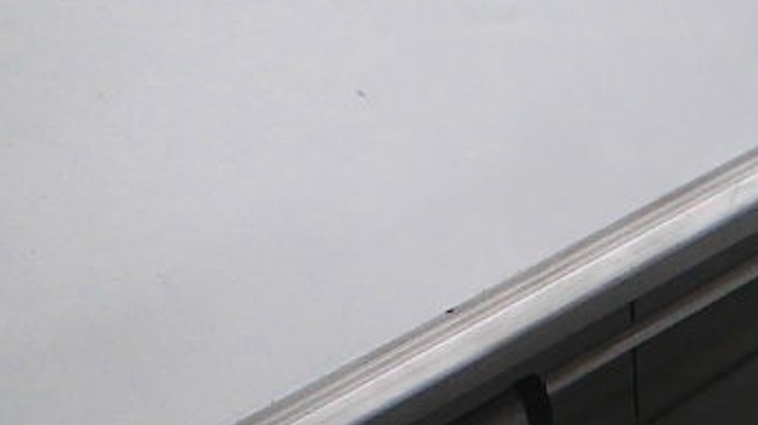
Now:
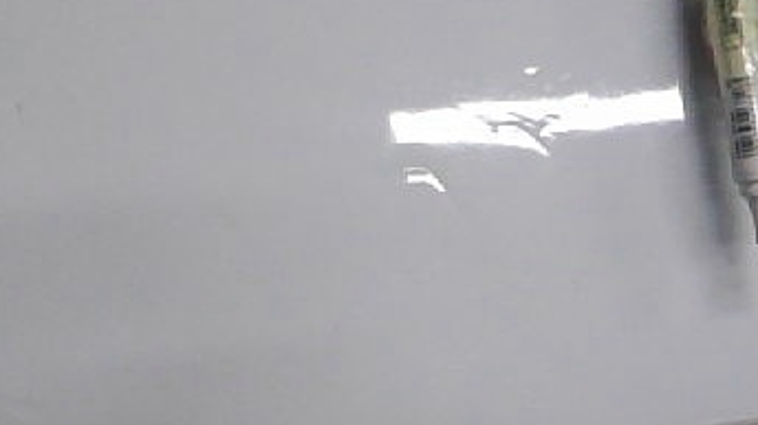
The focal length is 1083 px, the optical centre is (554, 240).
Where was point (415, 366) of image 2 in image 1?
[13, 421]
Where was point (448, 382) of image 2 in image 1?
[58, 422]
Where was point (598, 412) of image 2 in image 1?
[237, 390]
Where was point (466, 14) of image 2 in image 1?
out of view
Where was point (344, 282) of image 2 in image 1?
out of view
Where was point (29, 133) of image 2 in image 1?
out of view
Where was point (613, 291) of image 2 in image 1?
[207, 269]
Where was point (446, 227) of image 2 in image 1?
out of view
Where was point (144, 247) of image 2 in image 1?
out of view
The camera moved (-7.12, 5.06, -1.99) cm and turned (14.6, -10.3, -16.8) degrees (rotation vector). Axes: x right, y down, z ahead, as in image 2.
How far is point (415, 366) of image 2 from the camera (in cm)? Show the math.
Match in image 1: (13, 421)
Lens distortion: small
Without the rotation = (13, 421) rotated by (-14.6, 10.3, 16.8) degrees = (146, 555)
Shift in x = 146 - 415 = -269 px
Pixels from centre = 146 - 554 = -408 px
Depth = (focal length * move right - pixels from centre * move ahead) / shift = (1083 * (-7.12) - (-408) * (-1.99)) / (-269) = (-7710.96 - 811.92) / (-269) = -8522.88 / (-269) = 31.7 cm
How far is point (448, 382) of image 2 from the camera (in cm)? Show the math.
Match in image 1: (58, 422)
Lens distortion: small
Without the rotation = (58, 422) rotated by (-14.6, 10.3, 16.8) degrees = (184, 571)
Shift in x = 184 - 448 = -264 px
Pixels from centre = 184 - 554 = -370 px
Depth = (focal length * move right - pixels from centre * move ahead) / shift = (1083 * (-7.12) - (-370) * (-1.99)) / (-264) = (-7710.96 - 736.3) / (-264) = -8447.26 / (-264) = 32.0 cm
